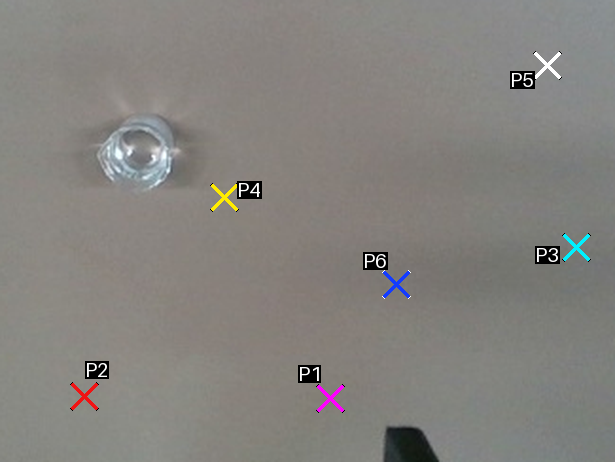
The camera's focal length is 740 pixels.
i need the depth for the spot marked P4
584 mm
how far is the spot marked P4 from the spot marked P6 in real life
161 mm
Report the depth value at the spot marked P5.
573 mm
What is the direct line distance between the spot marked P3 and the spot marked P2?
434 mm
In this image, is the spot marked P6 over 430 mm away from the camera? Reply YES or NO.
YES
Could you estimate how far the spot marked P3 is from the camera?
629 mm
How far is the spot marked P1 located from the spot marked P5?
329 mm
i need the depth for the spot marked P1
657 mm
